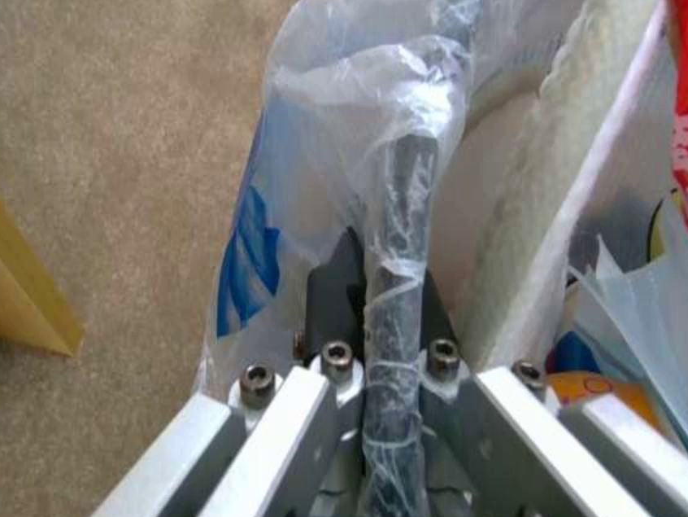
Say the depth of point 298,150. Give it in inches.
4.6 in

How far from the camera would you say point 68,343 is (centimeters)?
39.6 cm

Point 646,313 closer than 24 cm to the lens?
yes

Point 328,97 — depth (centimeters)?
10.7 cm

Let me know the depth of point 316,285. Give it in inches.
4.5 in

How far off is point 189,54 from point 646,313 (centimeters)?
64.2 cm

